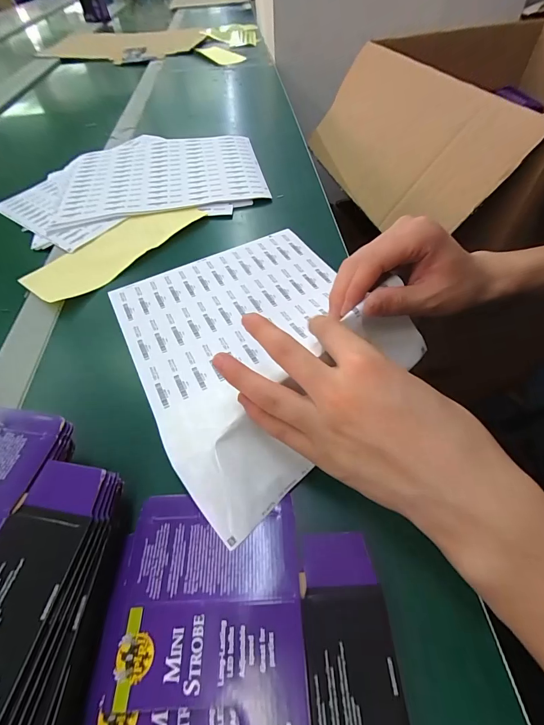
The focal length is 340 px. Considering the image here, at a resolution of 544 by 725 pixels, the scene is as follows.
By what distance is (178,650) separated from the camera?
0.562ft

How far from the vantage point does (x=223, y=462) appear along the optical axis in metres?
0.217

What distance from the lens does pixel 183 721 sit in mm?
159

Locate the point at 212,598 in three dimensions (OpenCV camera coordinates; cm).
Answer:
(-3.2, 12.6, 18.4)

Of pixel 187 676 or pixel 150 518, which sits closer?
pixel 187 676

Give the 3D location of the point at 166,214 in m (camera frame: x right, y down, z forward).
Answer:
(-0.135, -0.189, 0.426)

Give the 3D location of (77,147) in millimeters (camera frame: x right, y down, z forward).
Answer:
(-517, -574, 884)

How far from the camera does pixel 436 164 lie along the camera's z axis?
452mm

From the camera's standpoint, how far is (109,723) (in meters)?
0.159

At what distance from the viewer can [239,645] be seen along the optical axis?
0.564 feet

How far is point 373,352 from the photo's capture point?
188mm

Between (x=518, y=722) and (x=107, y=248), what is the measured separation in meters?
0.485

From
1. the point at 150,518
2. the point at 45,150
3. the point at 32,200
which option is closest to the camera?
the point at 150,518

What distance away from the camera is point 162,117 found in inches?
33.95

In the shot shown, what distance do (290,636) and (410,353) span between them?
211 mm

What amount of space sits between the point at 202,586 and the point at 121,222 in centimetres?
40.5

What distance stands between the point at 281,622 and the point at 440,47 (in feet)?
3.026

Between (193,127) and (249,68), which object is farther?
(193,127)

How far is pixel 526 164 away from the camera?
0.376 meters

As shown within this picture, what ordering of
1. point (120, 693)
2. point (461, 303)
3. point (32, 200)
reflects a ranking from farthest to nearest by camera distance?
point (32, 200), point (461, 303), point (120, 693)

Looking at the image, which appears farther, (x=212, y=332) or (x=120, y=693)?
(x=212, y=332)

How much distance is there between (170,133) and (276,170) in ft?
0.989

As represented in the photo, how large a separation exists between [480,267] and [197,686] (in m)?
0.318
